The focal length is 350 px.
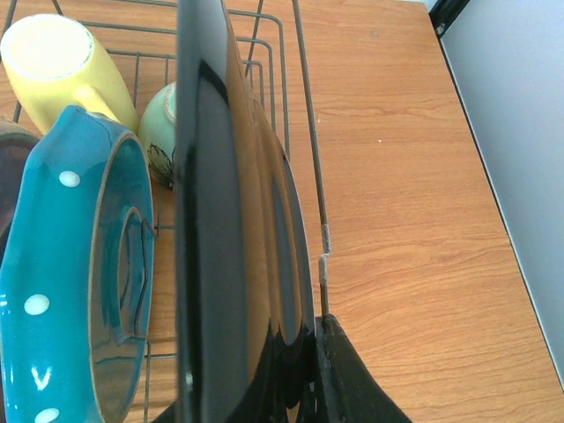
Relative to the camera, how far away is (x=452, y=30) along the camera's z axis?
545mm

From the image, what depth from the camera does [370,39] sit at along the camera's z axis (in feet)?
1.545

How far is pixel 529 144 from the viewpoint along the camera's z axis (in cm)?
43.1

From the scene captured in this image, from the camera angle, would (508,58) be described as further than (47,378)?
Yes

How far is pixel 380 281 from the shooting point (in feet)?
1.155

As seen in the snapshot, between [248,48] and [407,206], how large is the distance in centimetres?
27.0

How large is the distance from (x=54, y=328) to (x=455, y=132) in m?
0.464

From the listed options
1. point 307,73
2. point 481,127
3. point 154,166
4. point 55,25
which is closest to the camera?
point 55,25

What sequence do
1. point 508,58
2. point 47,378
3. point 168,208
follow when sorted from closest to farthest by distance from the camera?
point 47,378, point 168,208, point 508,58

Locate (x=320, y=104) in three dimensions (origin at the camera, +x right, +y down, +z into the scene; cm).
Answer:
(4.7, -12.7, 41.6)

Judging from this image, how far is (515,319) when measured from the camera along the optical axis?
1.201 ft

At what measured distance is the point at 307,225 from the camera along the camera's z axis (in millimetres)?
359

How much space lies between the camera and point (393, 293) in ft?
1.149

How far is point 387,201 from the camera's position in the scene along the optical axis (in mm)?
387

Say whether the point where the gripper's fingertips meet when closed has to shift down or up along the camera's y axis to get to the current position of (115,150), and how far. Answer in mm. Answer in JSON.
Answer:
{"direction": "up", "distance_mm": 62}

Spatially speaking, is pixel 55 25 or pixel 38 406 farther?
pixel 55 25

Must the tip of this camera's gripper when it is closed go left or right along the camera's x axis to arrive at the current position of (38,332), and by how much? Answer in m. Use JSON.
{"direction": "left", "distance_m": 0.088}

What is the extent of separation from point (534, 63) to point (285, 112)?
31.3 centimetres

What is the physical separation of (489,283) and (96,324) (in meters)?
0.385

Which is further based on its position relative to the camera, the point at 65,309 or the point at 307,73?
the point at 307,73

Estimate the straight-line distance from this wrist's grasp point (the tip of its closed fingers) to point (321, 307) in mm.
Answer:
243

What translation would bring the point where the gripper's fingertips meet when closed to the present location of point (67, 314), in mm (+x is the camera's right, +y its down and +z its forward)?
(-81, 6, 31)

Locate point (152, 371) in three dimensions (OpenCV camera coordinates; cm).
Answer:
(-10.8, 13.5, 28.5)

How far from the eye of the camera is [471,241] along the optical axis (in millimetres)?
390

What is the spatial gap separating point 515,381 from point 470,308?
0.078m

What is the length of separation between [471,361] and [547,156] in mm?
260

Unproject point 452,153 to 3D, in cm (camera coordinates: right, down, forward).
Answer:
(21.4, -7.0, 42.9)
